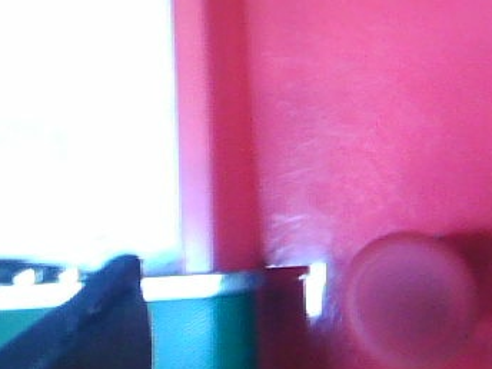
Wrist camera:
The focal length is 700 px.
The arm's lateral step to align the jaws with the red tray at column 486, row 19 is 2.2 in right.
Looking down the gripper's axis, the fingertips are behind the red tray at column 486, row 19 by 7.0 in.
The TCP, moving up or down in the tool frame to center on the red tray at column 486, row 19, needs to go 0.2 in up.
